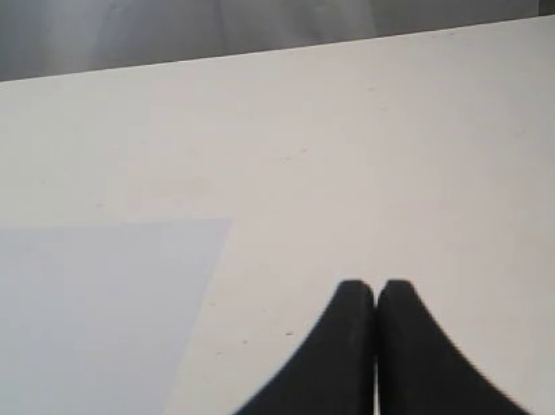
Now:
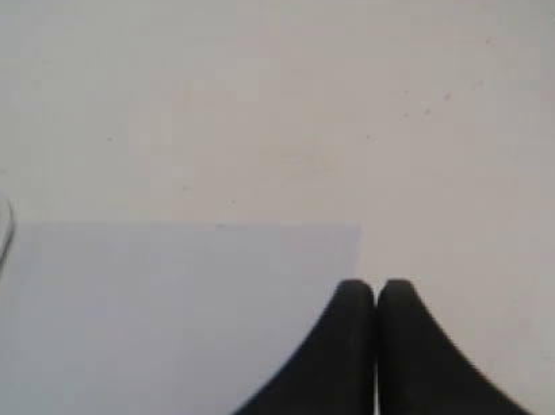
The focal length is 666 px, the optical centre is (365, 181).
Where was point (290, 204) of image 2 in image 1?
[179, 210]
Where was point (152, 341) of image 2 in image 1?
[60, 290]
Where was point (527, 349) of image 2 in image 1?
[341, 272]
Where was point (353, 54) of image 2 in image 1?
[238, 130]
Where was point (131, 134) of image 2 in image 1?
[60, 178]
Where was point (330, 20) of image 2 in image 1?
[223, 114]
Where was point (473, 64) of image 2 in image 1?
[322, 133]
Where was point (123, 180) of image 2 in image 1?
[50, 203]
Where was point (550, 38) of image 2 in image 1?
[375, 119]
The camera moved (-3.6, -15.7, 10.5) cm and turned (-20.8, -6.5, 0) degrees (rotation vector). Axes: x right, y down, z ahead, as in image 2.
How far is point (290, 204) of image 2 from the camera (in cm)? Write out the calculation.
In image 1: (179, 210)
Lens distortion: small
Without the rotation = (179, 210) rotated by (20.8, 6.5, 0) degrees = (252, -37)
Shift in y = -37 - 204 = -241 px
Pixels from centre = -37 - 181 = -218 px
Depth = (focal length * move down - pixels from centre * move ahead) / shift = (666 * (-15.7) - (-218) * 10.5) / (-241) = (-10456.2 - (-2289)) / (-241) = -8167.2 / (-241) = 33.9 cm
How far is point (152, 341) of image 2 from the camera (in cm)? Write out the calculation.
In image 1: (60, 290)
Lens distortion: small
Without the rotation = (60, 290) rotated by (20.8, 6.5, 0) degrees = (146, 46)
Shift in y = 46 - 341 = -295 px
Pixels from centre = 46 - 181 = -135 px
Depth = (focal length * move down - pixels from centre * move ahead) / shift = (666 * (-15.7) - (-135) * 10.5) / (-295) = (-10456.2 - (-1417.5)) / (-295) = -9038.7 / (-295) = 30.6 cm
